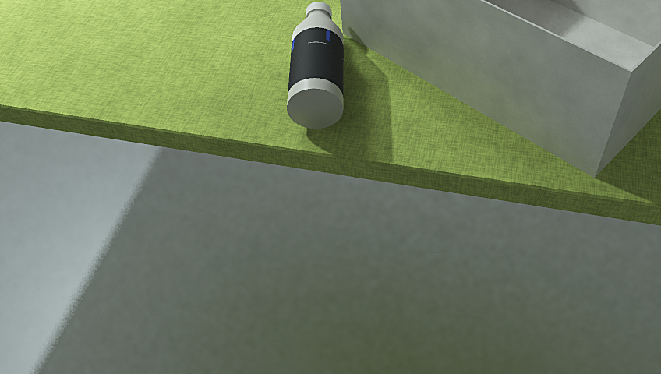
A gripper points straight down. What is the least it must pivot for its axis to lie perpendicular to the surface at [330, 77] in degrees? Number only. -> 37
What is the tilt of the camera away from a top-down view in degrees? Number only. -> 39
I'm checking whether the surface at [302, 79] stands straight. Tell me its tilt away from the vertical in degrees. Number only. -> 69
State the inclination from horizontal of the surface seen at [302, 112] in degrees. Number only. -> 90
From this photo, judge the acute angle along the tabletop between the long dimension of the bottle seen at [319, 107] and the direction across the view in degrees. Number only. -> 89
